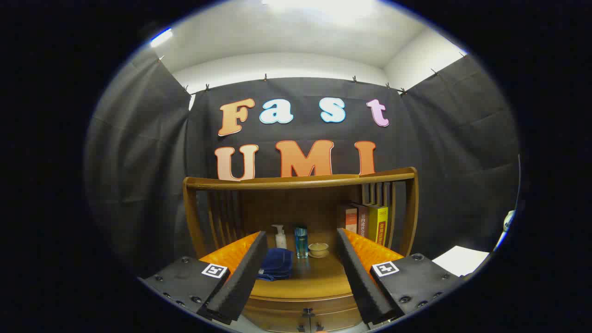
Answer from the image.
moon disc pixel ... moon disc not visible
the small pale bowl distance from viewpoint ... 56.4cm
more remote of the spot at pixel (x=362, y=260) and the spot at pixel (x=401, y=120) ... the spot at pixel (x=401, y=120)
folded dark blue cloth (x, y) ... (x=276, y=264)
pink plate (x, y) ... no pink plate visible
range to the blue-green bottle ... 55.9cm
